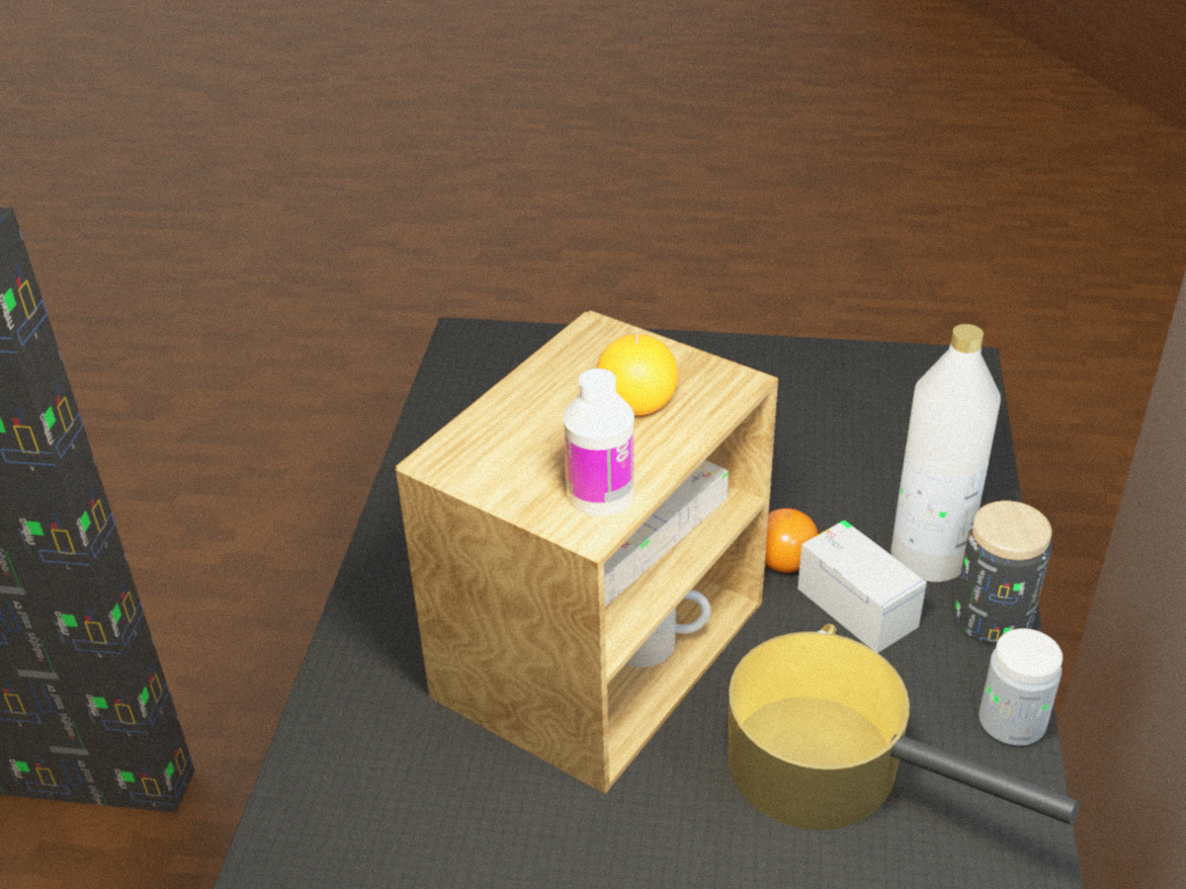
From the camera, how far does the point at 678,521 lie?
4.563ft

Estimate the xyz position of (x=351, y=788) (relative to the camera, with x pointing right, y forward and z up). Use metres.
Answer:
(-0.239, 1.377, -0.340)

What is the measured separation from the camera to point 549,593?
1.235 metres

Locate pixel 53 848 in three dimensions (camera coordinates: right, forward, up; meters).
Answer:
(-0.949, 2.453, -0.711)

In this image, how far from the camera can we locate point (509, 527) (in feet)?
3.989

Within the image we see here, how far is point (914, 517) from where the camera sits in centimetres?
154.0

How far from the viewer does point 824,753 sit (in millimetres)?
1392

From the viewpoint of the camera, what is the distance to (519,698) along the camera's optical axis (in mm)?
1362

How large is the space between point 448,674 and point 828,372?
749 mm

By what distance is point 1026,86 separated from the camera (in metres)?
4.758

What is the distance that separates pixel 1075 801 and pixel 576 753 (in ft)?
1.504

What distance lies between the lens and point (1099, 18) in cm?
468.6

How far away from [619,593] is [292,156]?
3463 mm

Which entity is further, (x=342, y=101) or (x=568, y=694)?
(x=342, y=101)

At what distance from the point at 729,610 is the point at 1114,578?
84.2 centimetres

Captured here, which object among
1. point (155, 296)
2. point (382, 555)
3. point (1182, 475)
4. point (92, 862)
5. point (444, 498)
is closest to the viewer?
point (444, 498)

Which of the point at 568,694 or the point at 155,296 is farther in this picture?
the point at 155,296
